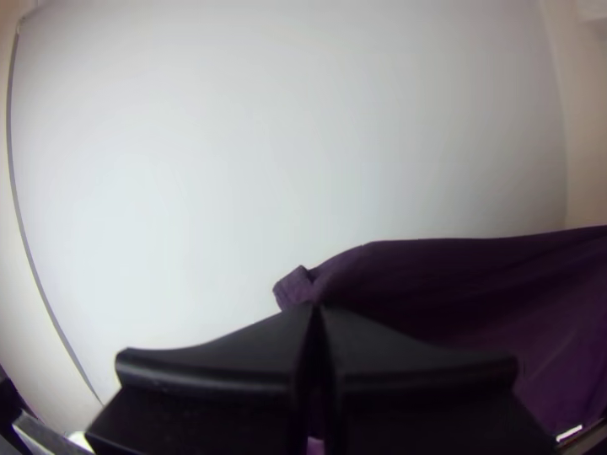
If you stretched a string from the point at column 349, row 82 straight to the point at column 250, row 76, how long would it be in cm? Answer in a sentence.
The Euclidean distance from the point at column 349, row 82 to the point at column 250, row 76 measures 16.5 cm.
How far is the point at column 303, row 57 from me, looking through this camera in cm? Answer in a sentence.
From the lens, the point at column 303, row 57 is about 42.8 cm away.
what depth is the point at column 115, row 138 at
(in cm) Answer in a sentence.
The depth of the point at column 115, row 138 is 45.4 cm.
